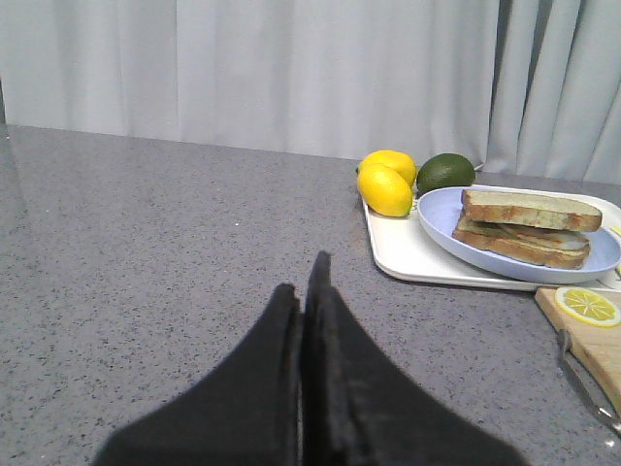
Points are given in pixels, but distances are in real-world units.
Straight-line distance, point x=382, y=132 to point x=162, y=305?
=> 50.8 cm.
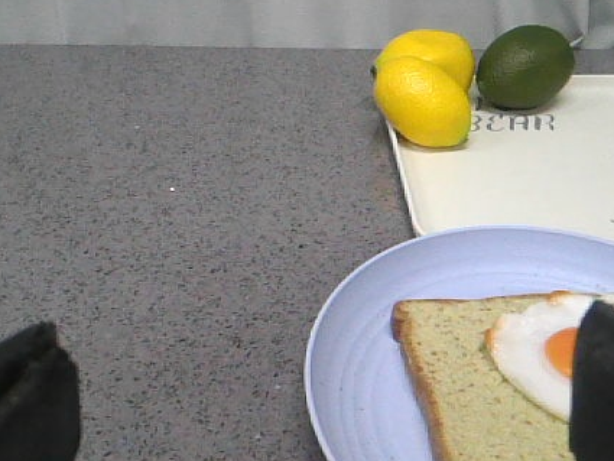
Straight-line distance, point x=376, y=341 to point x=146, y=372?
=> 11.3 cm.
